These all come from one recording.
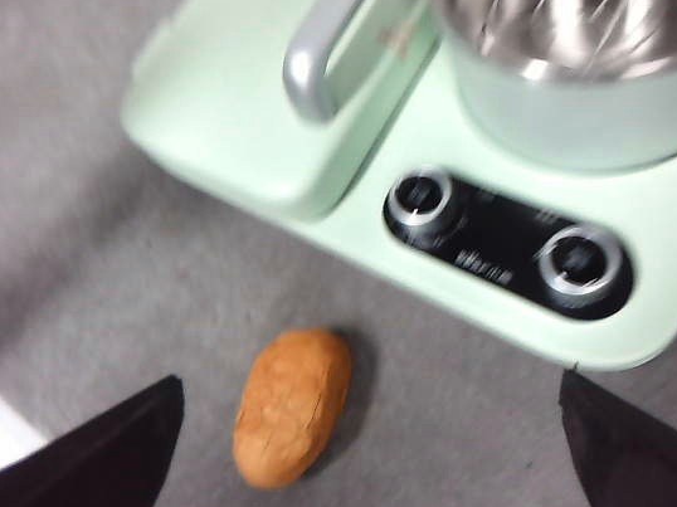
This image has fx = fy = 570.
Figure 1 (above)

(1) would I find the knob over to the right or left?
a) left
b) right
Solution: b)
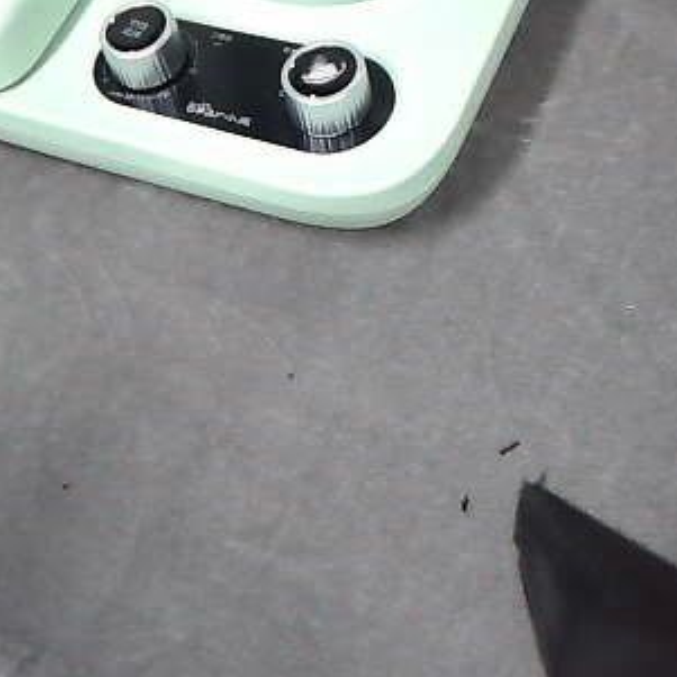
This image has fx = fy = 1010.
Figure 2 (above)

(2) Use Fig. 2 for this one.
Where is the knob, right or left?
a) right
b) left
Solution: b)
